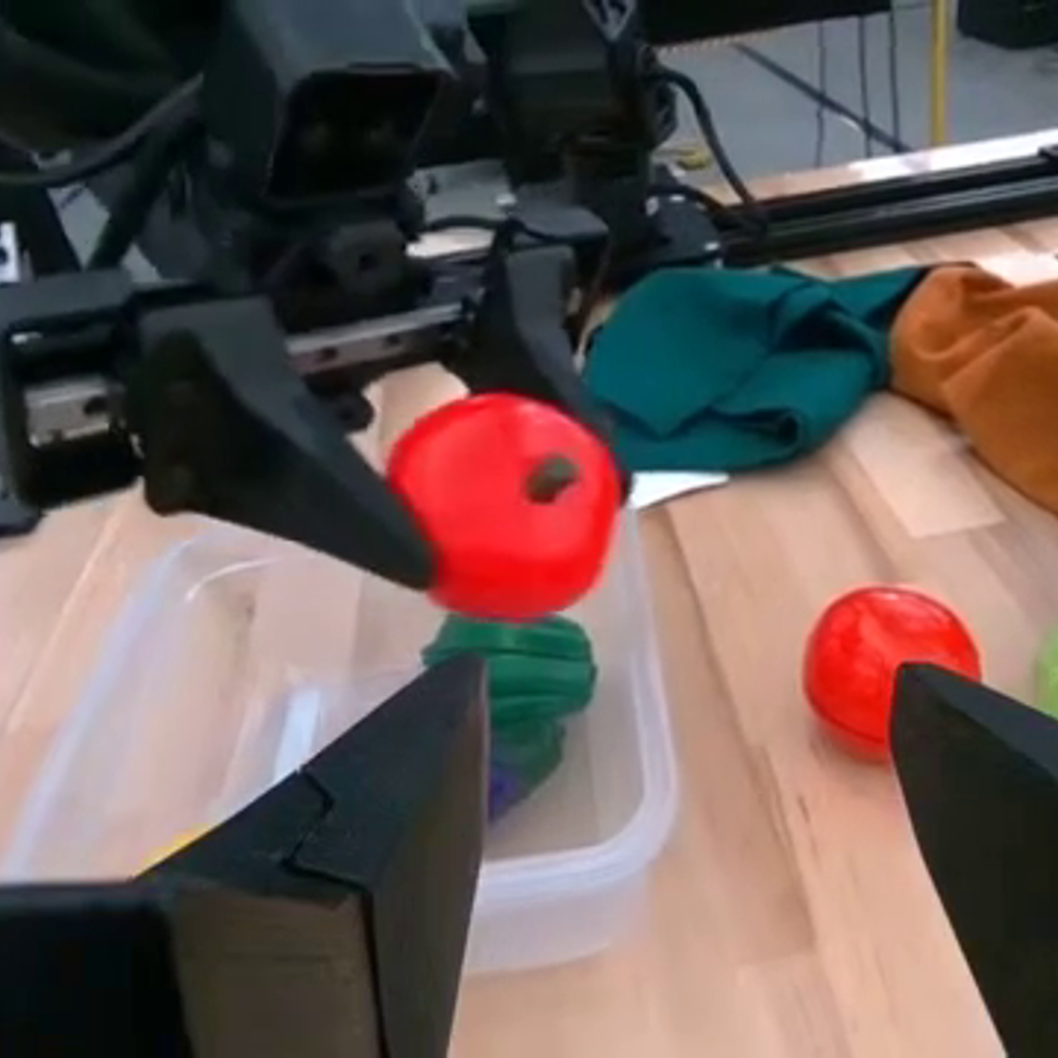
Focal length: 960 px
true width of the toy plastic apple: 4.8 cm
